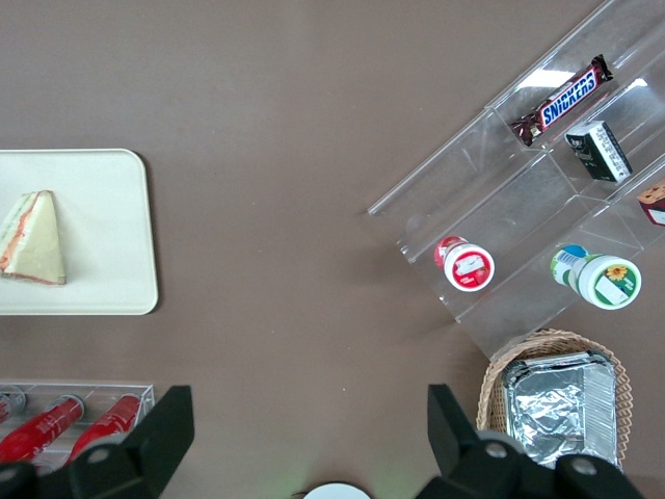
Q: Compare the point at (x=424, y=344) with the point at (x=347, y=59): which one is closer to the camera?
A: Weighing the point at (x=424, y=344) against the point at (x=347, y=59) for camera distance, the nearer is the point at (x=347, y=59).
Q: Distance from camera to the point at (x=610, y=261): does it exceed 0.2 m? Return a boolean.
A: True
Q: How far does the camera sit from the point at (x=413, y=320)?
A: Measured from the camera, the point at (x=413, y=320) is 0.650 m away.
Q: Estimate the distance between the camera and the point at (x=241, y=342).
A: The point at (x=241, y=342) sits 0.666 m from the camera.
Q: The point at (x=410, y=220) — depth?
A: The camera sees the point at (x=410, y=220) at a depth of 0.616 m.
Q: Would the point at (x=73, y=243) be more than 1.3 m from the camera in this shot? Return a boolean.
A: False
